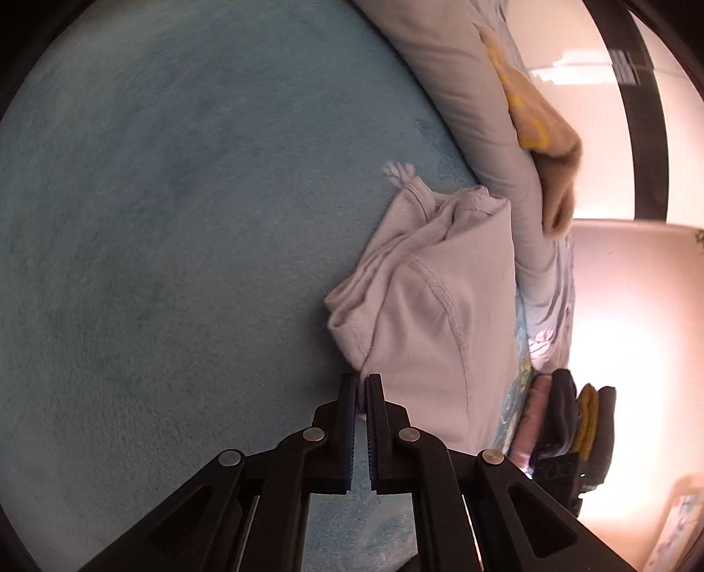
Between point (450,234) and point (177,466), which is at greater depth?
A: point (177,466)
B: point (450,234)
B
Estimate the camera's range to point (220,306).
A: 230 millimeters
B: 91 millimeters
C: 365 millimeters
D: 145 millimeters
B
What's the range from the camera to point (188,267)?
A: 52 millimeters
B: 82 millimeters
B
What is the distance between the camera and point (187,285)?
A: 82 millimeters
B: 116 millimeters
A
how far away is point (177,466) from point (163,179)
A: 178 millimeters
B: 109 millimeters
B
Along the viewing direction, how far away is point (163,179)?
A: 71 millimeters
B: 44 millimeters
A
